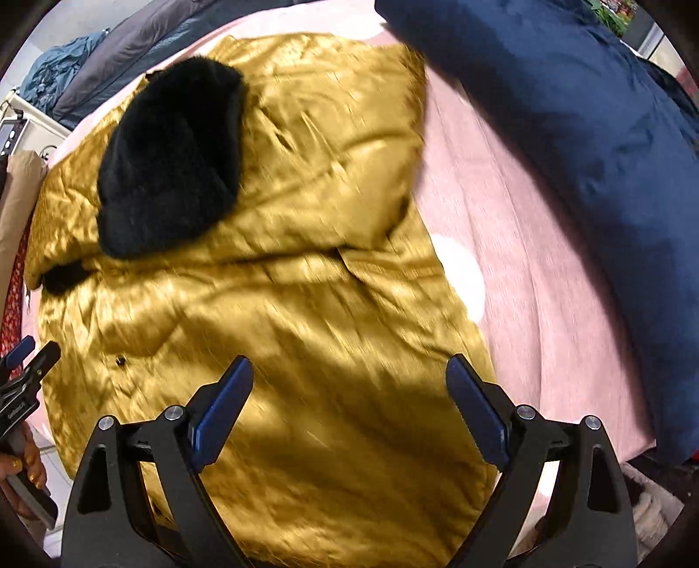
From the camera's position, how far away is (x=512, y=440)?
0.06 metres

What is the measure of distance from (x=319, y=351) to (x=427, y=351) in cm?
5.9

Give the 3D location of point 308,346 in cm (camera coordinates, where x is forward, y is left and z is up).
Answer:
(14.3, 2.1, -3.2)

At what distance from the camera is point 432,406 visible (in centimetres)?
13.5

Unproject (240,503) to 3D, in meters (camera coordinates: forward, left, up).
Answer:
(0.130, 0.074, -0.147)

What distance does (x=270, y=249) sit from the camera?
6.08 inches

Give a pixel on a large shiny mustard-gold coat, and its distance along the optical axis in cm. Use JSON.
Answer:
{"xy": [262, 305], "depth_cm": 14.9}

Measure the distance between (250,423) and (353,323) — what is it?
86 millimetres

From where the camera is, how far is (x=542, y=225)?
5.74 inches

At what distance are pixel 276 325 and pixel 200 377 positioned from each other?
65 millimetres

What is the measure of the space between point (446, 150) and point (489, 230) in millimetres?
63

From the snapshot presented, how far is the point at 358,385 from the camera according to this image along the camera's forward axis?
0.456ft

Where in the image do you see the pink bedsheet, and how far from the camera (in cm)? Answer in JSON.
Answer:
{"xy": [545, 284], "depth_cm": 14.0}

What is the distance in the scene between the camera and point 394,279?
14.7 centimetres

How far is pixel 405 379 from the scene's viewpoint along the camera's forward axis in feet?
0.45

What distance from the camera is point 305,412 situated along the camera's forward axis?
0.14m

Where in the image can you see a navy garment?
[590, 131]
